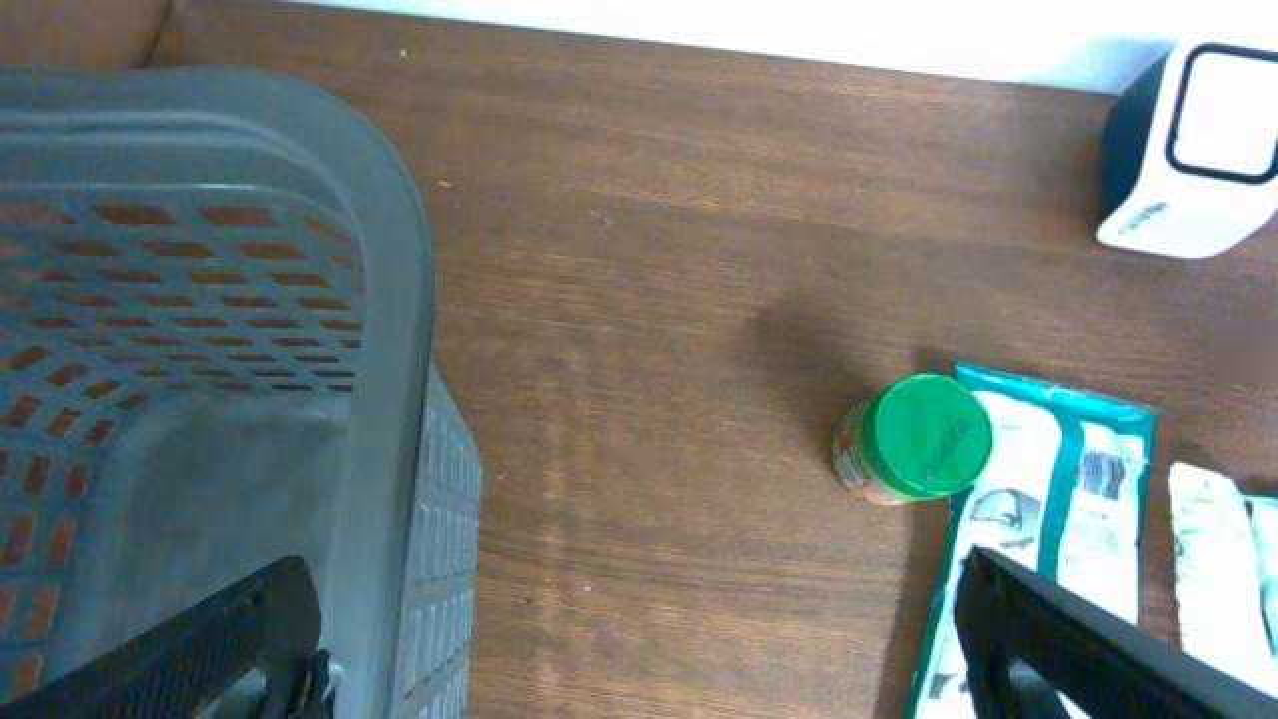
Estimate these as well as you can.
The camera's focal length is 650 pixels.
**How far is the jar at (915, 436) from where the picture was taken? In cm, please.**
Close to 35cm.

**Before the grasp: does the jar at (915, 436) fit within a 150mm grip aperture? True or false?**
True.

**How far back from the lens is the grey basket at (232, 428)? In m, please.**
That's 0.41m.

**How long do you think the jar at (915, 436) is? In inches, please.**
Looks like 4in.

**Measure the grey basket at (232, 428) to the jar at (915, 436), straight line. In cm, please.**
About 42cm.

